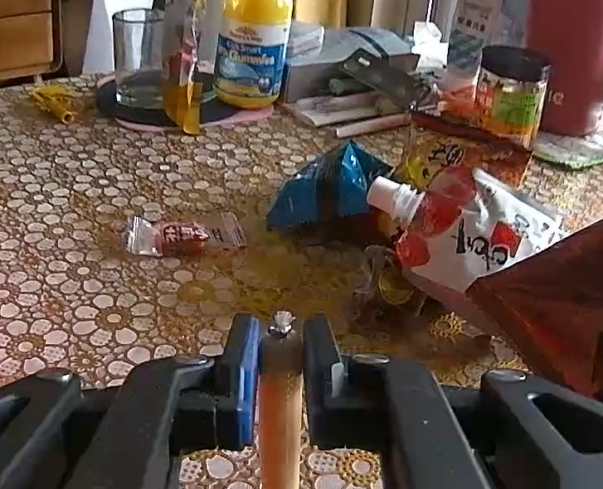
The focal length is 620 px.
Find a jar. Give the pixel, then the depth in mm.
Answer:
(514, 98), 478 mm

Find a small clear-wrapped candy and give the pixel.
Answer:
[187, 234]

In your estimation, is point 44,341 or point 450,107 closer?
point 44,341

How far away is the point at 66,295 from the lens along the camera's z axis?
0.312 m

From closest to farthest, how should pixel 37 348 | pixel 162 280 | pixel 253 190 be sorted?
pixel 37 348 < pixel 162 280 < pixel 253 190

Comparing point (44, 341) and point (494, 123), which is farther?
point (494, 123)

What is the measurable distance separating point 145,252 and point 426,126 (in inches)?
7.68

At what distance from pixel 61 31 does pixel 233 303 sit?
148.5 centimetres

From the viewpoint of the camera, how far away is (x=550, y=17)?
522 millimetres

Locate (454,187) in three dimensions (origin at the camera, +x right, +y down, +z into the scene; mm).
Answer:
(80, -29, 316)

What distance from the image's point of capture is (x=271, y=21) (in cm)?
49.1

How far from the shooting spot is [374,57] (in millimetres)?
584

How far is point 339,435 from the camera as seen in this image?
104mm

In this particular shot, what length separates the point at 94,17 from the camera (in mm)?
1487

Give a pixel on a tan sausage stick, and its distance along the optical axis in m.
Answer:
[282, 417], 0.132 m

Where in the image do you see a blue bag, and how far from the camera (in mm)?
[328, 193], 370 mm

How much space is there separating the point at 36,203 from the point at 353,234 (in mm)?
208

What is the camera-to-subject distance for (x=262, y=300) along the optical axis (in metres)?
0.327

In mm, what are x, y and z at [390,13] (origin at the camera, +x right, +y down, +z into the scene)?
(246, -625, 1600)

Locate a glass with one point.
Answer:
(138,52)

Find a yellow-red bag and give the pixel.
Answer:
[460, 147]

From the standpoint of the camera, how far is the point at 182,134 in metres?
0.488

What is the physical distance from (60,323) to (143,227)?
0.082 m
